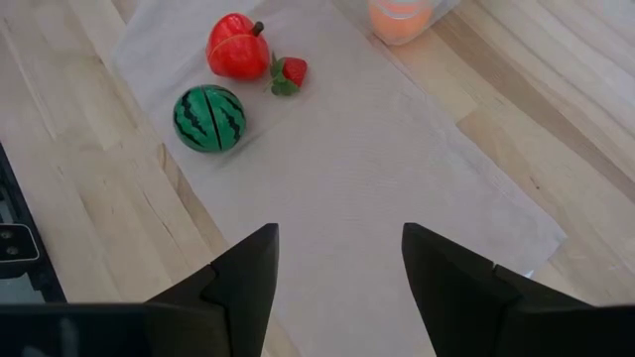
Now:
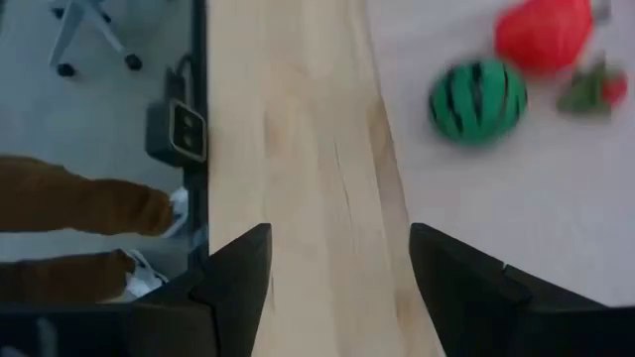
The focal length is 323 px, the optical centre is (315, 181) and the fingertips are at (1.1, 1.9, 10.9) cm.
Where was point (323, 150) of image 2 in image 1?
[136, 201]
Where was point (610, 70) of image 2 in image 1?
[280, 62]
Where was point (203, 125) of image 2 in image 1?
[29, 230]
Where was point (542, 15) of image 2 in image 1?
[221, 41]
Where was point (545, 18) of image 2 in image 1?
[223, 43]
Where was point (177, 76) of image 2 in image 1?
out of view
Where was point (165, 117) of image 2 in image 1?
out of view
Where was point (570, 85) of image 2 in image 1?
[272, 78]
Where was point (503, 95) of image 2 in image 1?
[209, 110]
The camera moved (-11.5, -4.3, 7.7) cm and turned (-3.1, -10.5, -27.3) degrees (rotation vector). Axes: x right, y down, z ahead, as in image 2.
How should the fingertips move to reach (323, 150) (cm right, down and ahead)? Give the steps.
In image 1: (136, 201)
Lens distortion: small
With the camera's turn undone = (136, 201) rotated by (3.1, 10.5, 27.3) degrees = (218, 118)
Parallax in x = 218 - 323 = -105 px
Pixels from centre = 218 - 315 = -97 px
Depth = (focal length * move right - pixels from centre * move ahead) / parallax = (323 * (-11.5) - (-97) * 7.7) / (-105) = (-3714.5 - (-746.9)) / (-105) = -2967.6 / (-105) = 28.3 cm
Right of the camera = (x - centre x) * depth / focal length = (323 - 315) * 28.3 / 323 = 0.7 cm
Down from the camera = (y - centre y) * depth / focal length = (150 - 181) * 28.3 / 323 = -2.7 cm
From the fingertips = (right, down, depth) - fingertips = (0.7, -2.7, 28.3) - (1.1, 1.9, 10.9) = (-0.4, -4.6, 17.4) cm
Would closing now pinch that exact spot? no
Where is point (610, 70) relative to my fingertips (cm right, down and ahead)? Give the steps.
In image 1: (280, 62)
Lens distortion: small
With the camera's turn undone = (280, 62) rotated by (3.1, 10.5, 27.3) degrees = (402, 52)
Parallax in x = 402 - 610 = -208 px
Pixels from centre = 402 - 315 = 87 px
Depth = (focal length * move right - pixels from centre * move ahead) / parallax = (323 * (-11.5) - 87 * 7.7) / (-208) = (-3714.5 - 669.9) / (-208) = -4384.4 / (-208) = 21.1 cm
Right of the camera: about 19.5 cm
Down from the camera: about -7.3 cm
From the fingertips = (right, down, depth) - fingertips = (19.5, -7.3, 21.1) - (1.1, 1.9, 10.9) = (18.4, -9.2, 10.2) cm
Would closing now pinch that exact spot? no
